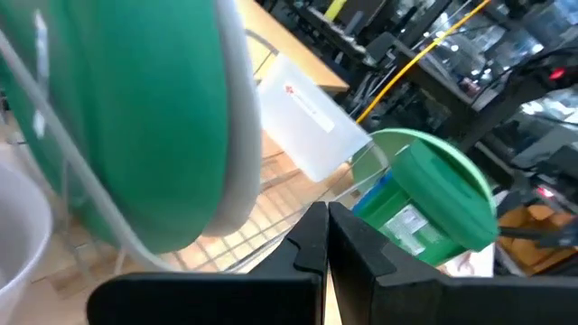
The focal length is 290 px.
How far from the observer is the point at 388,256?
0.064 metres

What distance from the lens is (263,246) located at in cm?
38.0

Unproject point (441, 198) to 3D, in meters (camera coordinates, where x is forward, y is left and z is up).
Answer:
(0.315, -0.162, -0.035)

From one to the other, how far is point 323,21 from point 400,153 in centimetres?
236.6

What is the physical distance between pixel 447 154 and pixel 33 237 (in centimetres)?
46.0

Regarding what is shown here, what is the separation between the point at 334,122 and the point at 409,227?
175 mm

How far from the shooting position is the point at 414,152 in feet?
1.156

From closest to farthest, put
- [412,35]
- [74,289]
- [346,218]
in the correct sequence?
[346,218] → [74,289] → [412,35]

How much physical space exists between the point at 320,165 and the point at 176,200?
31.0 cm

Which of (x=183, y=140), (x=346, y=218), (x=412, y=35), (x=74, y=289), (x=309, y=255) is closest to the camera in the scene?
(x=309, y=255)

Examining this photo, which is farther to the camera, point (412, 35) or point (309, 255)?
point (412, 35)

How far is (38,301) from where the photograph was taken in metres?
0.216

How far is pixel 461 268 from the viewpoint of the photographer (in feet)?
2.108

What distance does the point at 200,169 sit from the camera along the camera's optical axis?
155 mm

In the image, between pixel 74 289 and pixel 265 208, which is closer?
pixel 74 289

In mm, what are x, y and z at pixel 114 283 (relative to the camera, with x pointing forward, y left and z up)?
(35, 21, -14)

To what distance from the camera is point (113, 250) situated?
271 millimetres

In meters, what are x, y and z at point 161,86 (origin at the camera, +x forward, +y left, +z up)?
(0.134, 0.060, 0.037)

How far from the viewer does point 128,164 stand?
0.152 metres

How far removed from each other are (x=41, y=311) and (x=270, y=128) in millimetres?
354

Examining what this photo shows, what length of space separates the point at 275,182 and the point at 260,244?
14.0 centimetres

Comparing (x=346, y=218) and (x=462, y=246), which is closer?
(x=346, y=218)

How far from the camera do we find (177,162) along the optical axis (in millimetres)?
150
